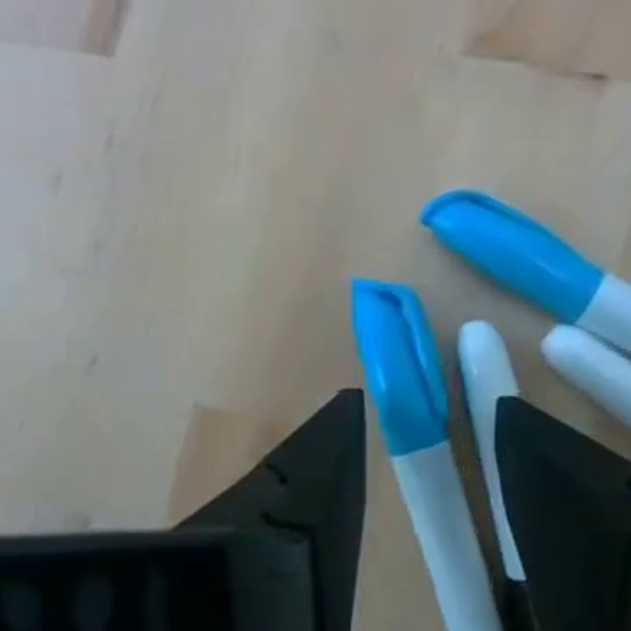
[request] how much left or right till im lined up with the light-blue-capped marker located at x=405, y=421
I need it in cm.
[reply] left by 0.6cm
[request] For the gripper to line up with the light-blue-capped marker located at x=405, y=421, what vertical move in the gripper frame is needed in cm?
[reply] down by 0.2cm
